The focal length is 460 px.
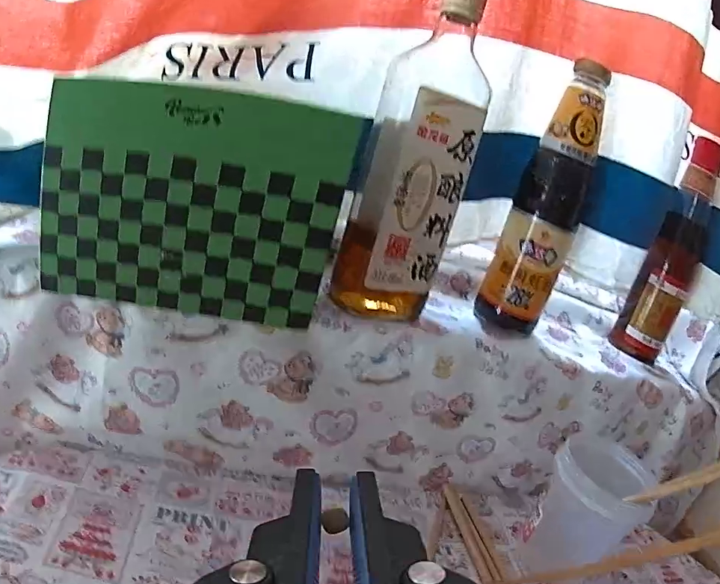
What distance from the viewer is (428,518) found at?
1.141 ft

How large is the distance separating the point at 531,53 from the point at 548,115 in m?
0.056

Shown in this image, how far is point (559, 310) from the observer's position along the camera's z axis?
466 mm

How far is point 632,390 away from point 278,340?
337mm

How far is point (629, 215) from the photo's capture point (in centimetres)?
34.1

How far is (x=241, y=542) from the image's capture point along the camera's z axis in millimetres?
274

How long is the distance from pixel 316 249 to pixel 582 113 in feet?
0.800

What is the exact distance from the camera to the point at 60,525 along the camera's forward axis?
231mm

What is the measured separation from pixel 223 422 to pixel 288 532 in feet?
0.808

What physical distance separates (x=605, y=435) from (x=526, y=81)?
33.5 cm

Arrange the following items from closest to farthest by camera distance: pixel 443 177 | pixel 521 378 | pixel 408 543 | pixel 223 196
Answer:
pixel 408 543
pixel 223 196
pixel 443 177
pixel 521 378

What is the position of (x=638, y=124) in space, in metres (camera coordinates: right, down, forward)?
(0.232, -0.149, 0.315)

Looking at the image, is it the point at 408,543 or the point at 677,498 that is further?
the point at 677,498

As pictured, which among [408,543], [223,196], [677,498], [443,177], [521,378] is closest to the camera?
[408,543]

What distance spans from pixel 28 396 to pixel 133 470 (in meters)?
0.103

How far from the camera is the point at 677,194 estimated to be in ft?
1.286

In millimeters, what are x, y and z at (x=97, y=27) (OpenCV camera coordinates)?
(-173, -193, 241)

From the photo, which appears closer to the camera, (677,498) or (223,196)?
(223,196)

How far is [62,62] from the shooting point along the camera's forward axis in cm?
24.6

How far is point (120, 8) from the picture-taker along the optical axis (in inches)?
9.34

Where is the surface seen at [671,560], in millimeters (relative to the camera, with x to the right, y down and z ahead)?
(352, 272, 352)

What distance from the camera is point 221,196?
0.777ft

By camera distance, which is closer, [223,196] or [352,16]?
[223,196]
